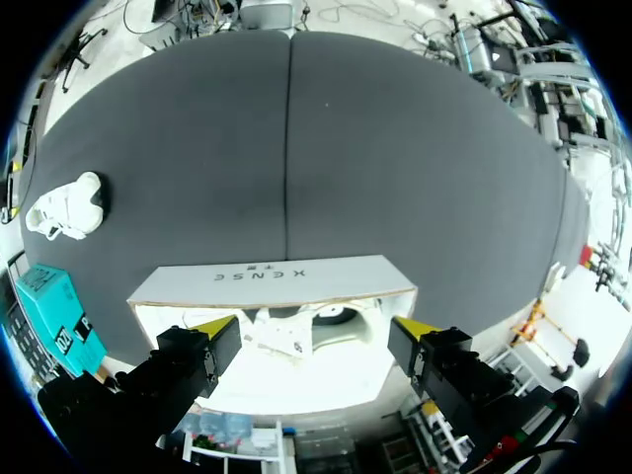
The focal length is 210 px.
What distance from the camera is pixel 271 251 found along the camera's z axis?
293 mm

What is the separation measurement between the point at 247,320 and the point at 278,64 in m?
0.339

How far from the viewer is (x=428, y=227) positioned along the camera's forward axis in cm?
32.0

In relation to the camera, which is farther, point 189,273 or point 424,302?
point 424,302

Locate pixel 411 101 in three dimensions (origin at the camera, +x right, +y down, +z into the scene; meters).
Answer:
(0.146, -0.218, 0.244)

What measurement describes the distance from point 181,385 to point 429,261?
0.390 m

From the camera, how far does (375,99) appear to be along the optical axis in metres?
0.239

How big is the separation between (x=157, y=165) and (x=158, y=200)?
5.3 cm

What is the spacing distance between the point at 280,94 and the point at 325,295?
25.9 cm

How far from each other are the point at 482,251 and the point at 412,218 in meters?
0.238

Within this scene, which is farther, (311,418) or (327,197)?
(311,418)

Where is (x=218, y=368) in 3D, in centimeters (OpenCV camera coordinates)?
(-4.3, 5.5, 7.2)

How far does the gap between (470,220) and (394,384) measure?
7.495ft

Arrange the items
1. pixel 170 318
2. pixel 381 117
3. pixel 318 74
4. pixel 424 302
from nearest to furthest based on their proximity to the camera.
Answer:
1. pixel 318 74
2. pixel 381 117
3. pixel 170 318
4. pixel 424 302

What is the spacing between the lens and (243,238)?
11.05 inches

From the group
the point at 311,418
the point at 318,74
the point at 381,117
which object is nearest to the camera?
the point at 318,74

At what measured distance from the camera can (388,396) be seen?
1.919 meters

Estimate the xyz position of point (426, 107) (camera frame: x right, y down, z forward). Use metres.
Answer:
(0.175, -0.217, 0.249)

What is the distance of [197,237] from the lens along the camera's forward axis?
269mm

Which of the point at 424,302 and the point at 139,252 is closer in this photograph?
the point at 139,252

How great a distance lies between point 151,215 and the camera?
9.63 inches

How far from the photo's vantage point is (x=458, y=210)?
31.9 cm

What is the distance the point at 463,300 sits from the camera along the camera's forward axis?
0.407 metres
